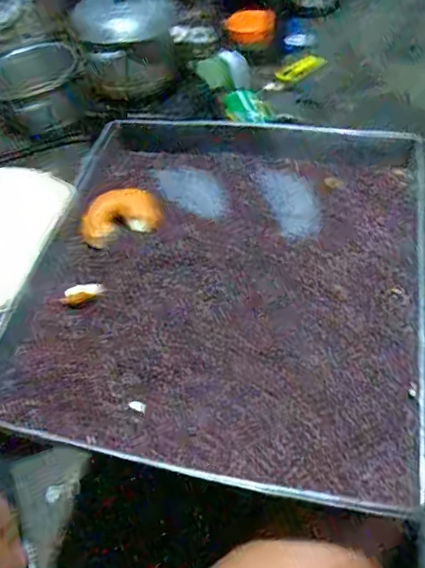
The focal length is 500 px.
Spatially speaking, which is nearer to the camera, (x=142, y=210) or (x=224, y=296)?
(x=224, y=296)

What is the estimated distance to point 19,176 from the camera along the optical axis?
0.792 m

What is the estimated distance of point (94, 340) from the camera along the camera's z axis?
0.592 metres

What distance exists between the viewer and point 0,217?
33.17 inches

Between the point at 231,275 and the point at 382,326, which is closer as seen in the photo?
the point at 382,326

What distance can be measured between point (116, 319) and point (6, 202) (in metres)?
0.356

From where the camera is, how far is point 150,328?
1.964ft

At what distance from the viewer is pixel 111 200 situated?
693mm

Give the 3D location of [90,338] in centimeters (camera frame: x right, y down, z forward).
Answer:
(-14.3, 6.4, 59.3)

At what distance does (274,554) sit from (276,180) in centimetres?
45.3

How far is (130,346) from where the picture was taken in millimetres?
590

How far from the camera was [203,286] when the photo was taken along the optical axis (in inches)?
24.22

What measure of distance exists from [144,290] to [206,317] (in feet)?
0.288

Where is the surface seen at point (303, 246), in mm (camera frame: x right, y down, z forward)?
(114, -46, 620)

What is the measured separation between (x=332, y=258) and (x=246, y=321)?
132 millimetres

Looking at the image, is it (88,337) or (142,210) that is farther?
(142,210)

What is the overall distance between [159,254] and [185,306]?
0.258 ft

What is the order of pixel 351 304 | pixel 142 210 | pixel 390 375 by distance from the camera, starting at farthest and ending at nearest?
pixel 142 210
pixel 351 304
pixel 390 375

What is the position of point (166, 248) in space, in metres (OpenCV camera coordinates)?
(-0.058, -0.046, 0.639)

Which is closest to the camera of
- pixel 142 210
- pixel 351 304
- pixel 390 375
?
pixel 390 375

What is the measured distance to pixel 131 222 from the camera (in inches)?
26.42

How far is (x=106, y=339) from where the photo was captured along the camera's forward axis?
1.952 feet

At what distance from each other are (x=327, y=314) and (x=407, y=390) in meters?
0.114
